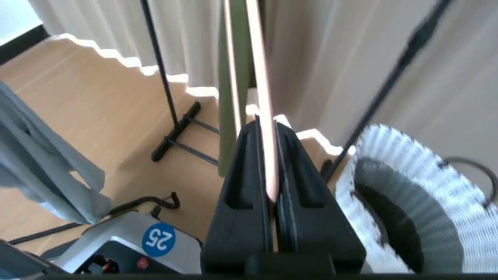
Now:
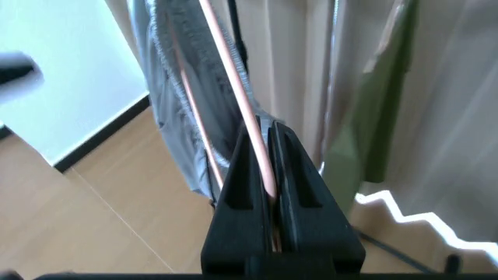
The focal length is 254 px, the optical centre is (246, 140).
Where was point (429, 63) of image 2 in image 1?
out of view
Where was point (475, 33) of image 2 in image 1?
out of view
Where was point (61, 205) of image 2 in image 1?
out of view
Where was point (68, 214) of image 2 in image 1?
out of view
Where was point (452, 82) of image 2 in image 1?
out of view
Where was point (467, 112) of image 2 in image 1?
[329, 23]
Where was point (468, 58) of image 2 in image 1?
out of view
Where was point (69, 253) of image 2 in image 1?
out of view
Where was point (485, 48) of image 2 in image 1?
out of view
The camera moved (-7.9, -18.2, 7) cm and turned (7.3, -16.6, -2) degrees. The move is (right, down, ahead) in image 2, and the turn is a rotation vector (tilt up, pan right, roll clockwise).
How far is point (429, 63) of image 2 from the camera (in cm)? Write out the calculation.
Match in image 1: out of view, so can't triangulate
Depth: about 59.4 cm
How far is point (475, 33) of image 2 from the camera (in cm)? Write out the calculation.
Match in image 1: out of view, so can't triangulate
Depth: about 50.7 cm
